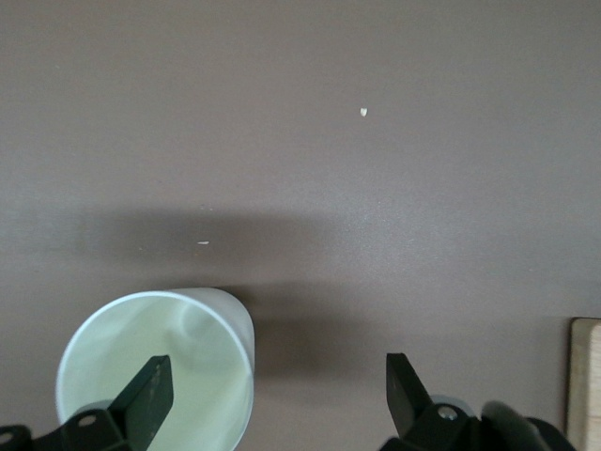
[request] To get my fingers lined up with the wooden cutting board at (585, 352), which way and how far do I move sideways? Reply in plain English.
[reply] The left-right offset of the wooden cutting board with respect to the end effector is 173 millimetres right.
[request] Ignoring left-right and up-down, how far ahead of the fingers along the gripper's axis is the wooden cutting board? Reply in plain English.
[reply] Depth-wise, along the approach, the wooden cutting board lies in front of the fingers by 39 millimetres.
